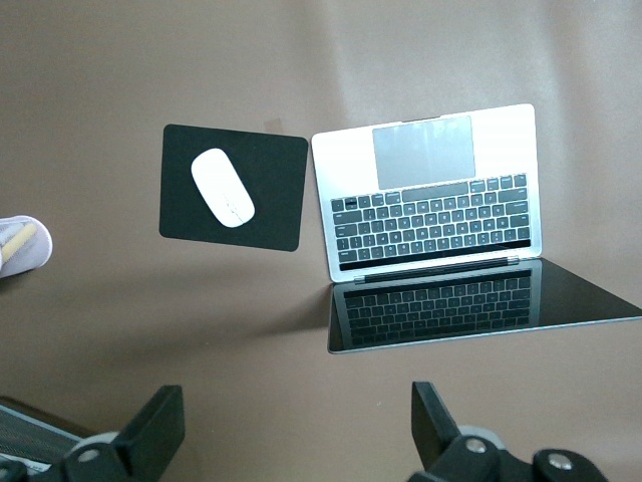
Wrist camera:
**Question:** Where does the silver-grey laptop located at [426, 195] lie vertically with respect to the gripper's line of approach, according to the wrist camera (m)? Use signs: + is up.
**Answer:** 0.098

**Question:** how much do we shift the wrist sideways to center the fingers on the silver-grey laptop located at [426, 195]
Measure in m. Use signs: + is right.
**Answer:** 0.153

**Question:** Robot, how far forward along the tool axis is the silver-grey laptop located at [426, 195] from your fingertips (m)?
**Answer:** 0.389

